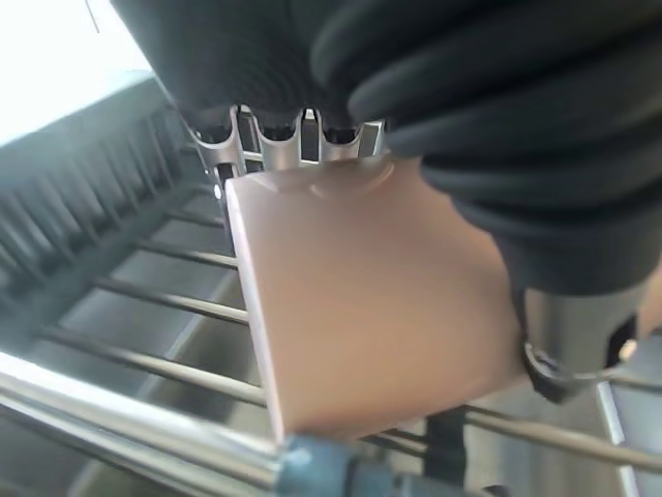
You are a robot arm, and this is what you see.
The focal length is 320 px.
camera to the spot at (357, 432) distance pls
Measure in cm. Digits only. -> 8.3
Estimate the camera's range to the spot at (202, 79). Measure in cm. Digits only. -> 8.2
Measure how far the spot at (423, 383) and the spot at (202, 79) are from each other. Measure in cm. Digits only. -> 9.5
Give the depth of the spot at (339, 481) relative to the camera. Measure in cm. Digits only. -> 6.5
How far away does the spot at (244, 90) sit from the point where this was shot? Measure in cm. Digits only. -> 8.4
